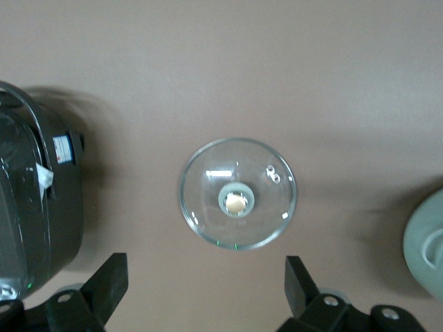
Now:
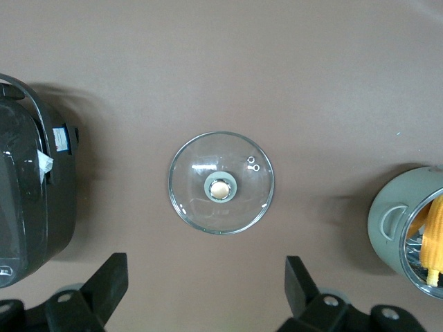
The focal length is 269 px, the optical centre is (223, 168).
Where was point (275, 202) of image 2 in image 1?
[297, 214]
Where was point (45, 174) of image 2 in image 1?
[45, 190]
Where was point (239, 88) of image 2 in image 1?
[258, 88]
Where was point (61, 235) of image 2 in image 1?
[67, 249]
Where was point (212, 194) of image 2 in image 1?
[227, 207]
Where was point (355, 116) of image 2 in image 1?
[392, 119]
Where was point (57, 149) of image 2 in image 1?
[59, 160]
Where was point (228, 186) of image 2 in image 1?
[245, 199]
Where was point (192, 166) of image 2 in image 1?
[206, 175]
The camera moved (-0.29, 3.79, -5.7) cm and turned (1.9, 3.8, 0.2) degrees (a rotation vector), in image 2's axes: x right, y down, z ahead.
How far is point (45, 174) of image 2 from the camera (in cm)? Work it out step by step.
In image 1: (45, 190)
Lens distortion: small
Corrected for the turn = (45, 190) rotated by (-1.9, -3.8, -0.2) degrees = (18, 201)
Disparity in x = 18 - 45 = -27 px
Pixels from centre = 18 - 223 = -205 px
Depth = (focal length · move right - pixels from centre · move ahead) / disparity = (269 · (-0.29) - (-205) · (-5.7)) / (-27) = (-78.01 - 1168.5) / (-27) = -1246.51 / (-27) = 46.2 cm
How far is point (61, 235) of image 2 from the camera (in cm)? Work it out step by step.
In image 1: (67, 249)
Lens distortion: small
Corrected for the turn = (67, 249) rotated by (-1.9, -3.8, -0.2) degrees = (41, 263)
Disparity in y = 263 - 235 = 28 px
Pixels from centre = 263 - 168 = 95 px
Depth = (focal length · move down - pixels from centre · move ahead) / disparity = (269 · 3.79 - 95 · (-5.7)) / 28 = (1019.51 - (-541.5)) / 28 = 1561.01 / 28 = 55.8 cm
